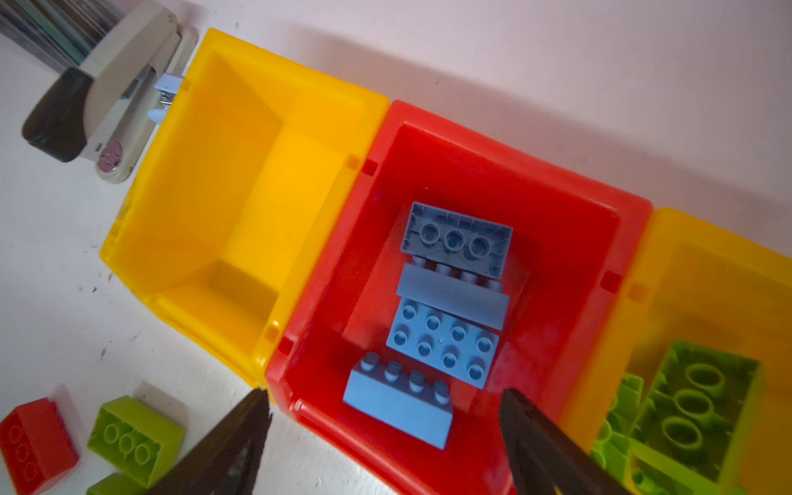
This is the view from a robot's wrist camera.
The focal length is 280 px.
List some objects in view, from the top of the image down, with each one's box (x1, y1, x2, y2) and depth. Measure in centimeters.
- stapler: [22, 0, 198, 183]; 22.5 cm
- yellow plastic bin: [101, 30, 389, 386]; 22.3 cm
- red plastic bin: [266, 101, 651, 494]; 13.9 cm
- blue toy brick: [401, 202, 513, 280]; 17.7 cm
- blue toy brick: [396, 264, 510, 330]; 15.7 cm
- blue toy brick: [387, 298, 499, 389]; 16.8 cm
- blue toy brick: [343, 352, 453, 449]; 15.7 cm
- green toy brick: [591, 373, 644, 483]; 15.0 cm
- green toy brick: [87, 396, 184, 488]; 21.1 cm

